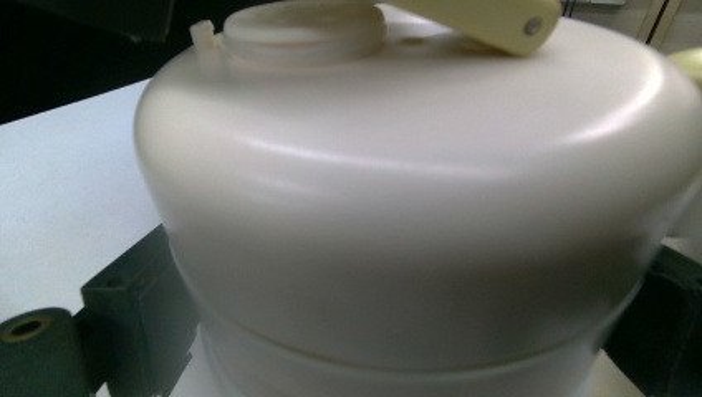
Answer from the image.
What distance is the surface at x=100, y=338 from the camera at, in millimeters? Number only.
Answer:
62
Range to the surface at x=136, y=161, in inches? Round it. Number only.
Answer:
10
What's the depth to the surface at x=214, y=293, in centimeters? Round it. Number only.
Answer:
6
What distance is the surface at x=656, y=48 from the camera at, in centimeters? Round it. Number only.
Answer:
101
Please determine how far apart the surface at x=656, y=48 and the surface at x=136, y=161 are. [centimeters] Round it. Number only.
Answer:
133
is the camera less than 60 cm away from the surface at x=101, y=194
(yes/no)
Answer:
yes
